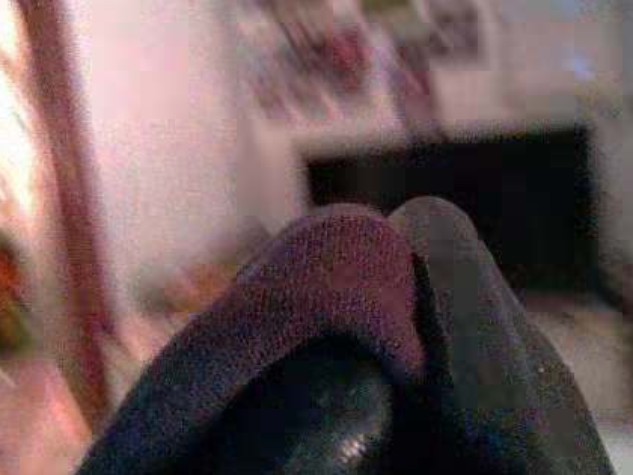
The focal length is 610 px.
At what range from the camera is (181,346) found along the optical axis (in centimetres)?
6.3

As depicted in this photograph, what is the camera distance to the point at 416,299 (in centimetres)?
6.8

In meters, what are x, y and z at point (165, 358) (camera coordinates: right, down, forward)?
(-0.015, 0.012, 0.063)

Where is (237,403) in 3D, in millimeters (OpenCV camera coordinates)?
(-8, 16, 61)

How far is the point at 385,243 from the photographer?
70 millimetres

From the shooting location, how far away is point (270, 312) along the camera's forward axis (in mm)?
62

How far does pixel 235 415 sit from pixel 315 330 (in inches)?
0.43

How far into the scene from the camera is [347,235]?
0.068 meters

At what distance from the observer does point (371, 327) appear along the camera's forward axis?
2.41 inches

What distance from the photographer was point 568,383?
6.5 centimetres

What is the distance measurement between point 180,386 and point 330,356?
0.58 inches

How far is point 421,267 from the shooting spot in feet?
0.236

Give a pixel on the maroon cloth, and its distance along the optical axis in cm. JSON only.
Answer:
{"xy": [342, 284], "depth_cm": 6.3}
